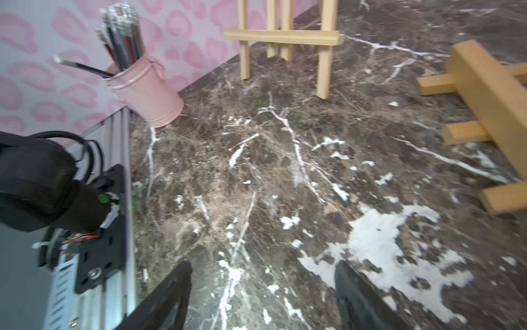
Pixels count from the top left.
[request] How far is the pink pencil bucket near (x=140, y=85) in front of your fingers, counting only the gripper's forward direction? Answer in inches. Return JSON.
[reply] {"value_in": 11.6}
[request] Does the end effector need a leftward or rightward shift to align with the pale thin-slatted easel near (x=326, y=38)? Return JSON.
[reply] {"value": "right"}
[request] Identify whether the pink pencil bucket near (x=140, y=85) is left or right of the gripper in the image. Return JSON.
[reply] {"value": "left"}
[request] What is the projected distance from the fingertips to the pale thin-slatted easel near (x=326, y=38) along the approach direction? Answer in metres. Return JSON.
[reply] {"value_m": 0.220}
